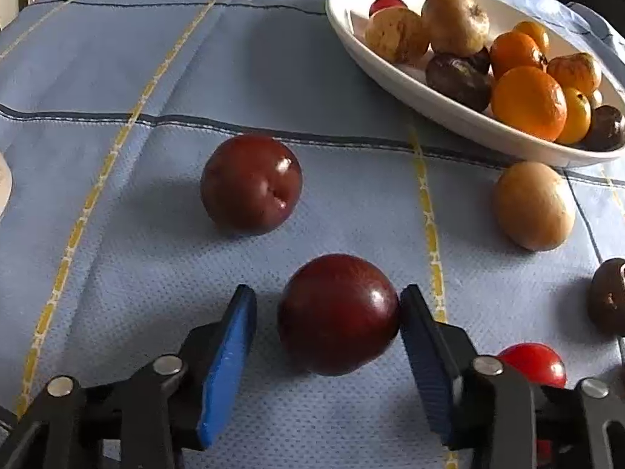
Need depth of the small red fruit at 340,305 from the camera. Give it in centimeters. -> 10.3 centimeters
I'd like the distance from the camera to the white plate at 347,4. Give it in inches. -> 9.9 inches
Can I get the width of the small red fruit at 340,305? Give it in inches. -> 1.5 inches
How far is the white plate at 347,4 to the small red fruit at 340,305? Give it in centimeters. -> 23.3 centimeters
